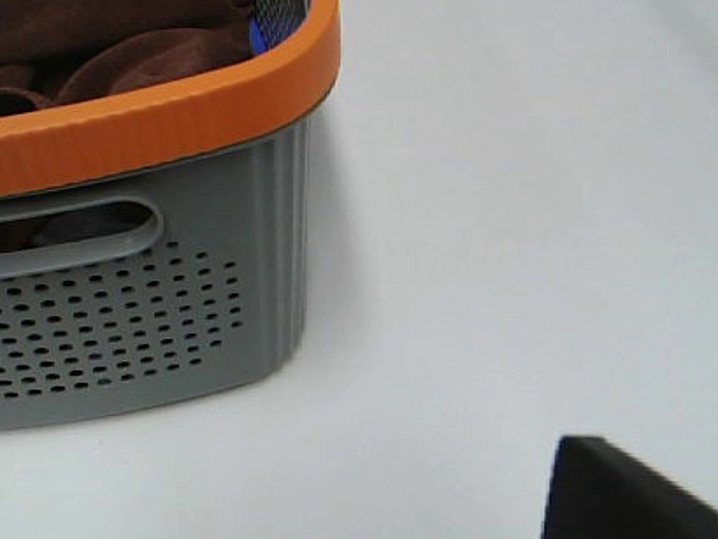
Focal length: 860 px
Input: Need the left-right offset of the gray basket at <55, 332> wrt the fingertips. I need it in cm. Digits only. Use signs: + is right.
Output: -7.3
Input: Tool tip moves 10 cm along its heading. Still short of the gray basket at <55, 332> afterwards? Answer yes or no.
Output: Yes.
Input: How far would the fingers have to move in a straight line to touch the towel at <62, 14> (cm)? Digits only.
Output: 35.5
